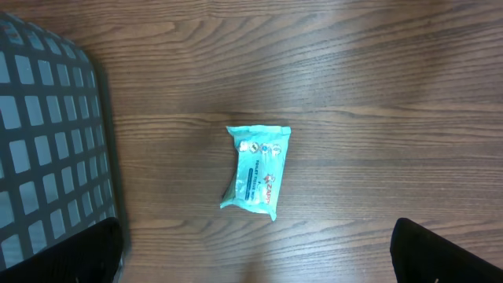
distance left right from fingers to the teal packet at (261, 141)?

right by 1.1 centimetres

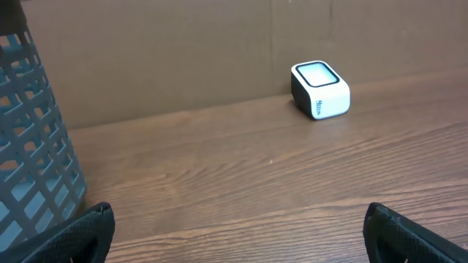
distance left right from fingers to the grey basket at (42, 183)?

left by 19.6 centimetres

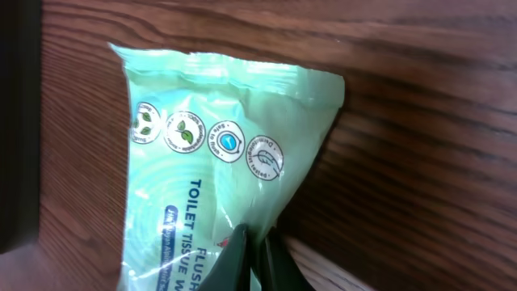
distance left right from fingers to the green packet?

left by 0.9 centimetres

